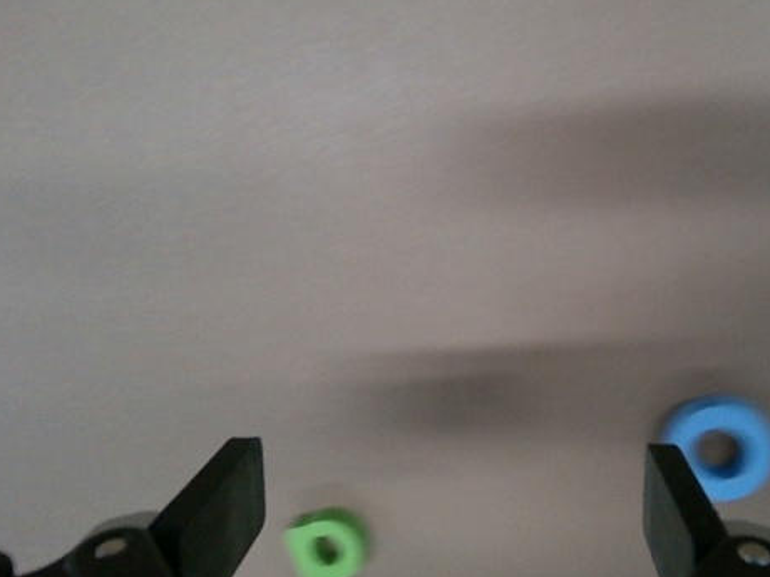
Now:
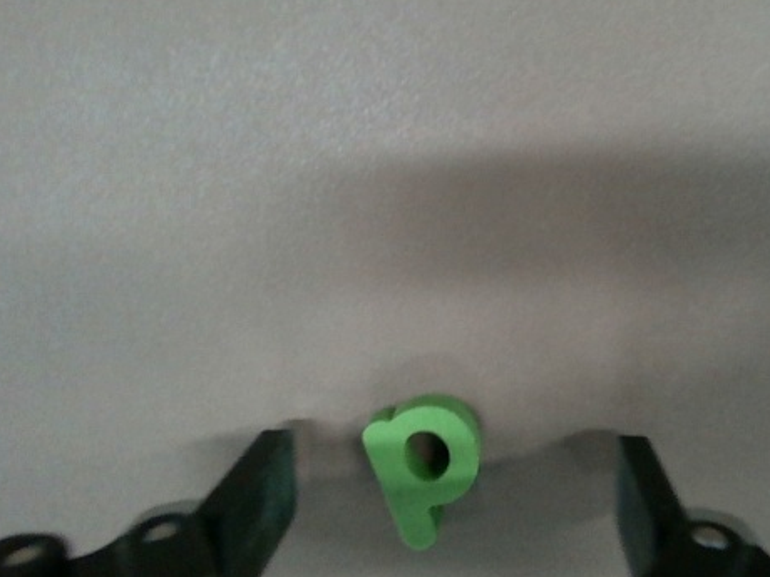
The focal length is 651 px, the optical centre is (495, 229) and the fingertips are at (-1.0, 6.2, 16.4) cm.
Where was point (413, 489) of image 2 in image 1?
[318, 570]
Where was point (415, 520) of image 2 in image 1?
out of view
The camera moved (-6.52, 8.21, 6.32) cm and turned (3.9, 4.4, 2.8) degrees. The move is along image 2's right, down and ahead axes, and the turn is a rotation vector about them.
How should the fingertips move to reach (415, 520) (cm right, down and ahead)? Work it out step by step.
Same point in image 1: out of view, so can't triangulate
Estimated depth ≈ 14.7 cm
Right of the camera = (x - centre x) * depth / focal length = (415 - 495) * 14.7 / 651 = -1.8 cm
Down from the camera = (y - centre y) * depth / focal length = (520 - 229) * 14.7 / 651 = 6.6 cm
From the fingertips = (right, down, depth) - fingertips = (-1.8, 6.6, 14.7) - (-1.0, 6.2, 16.4) = (-0.8, 0.4, -1.7) cm
Would the fingertips close on that exact spot? yes
